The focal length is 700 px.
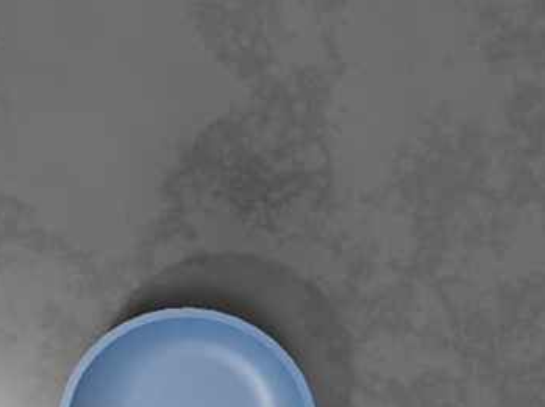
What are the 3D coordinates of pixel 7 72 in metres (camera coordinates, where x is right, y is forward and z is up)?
(-0.090, 0.235, 0.045)

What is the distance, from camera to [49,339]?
0.24 meters

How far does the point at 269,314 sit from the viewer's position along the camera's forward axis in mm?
247

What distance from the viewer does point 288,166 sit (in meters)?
0.24

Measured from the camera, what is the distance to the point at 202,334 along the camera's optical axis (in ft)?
0.78

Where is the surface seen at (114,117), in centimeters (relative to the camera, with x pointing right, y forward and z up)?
(-5.4, 23.8, 2.9)

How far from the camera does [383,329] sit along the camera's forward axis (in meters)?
0.25

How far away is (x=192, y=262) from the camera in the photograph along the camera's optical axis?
0.24 metres

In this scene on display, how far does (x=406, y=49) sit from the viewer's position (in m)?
0.24

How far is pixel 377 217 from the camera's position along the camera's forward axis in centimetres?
24.6

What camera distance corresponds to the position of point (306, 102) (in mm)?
241
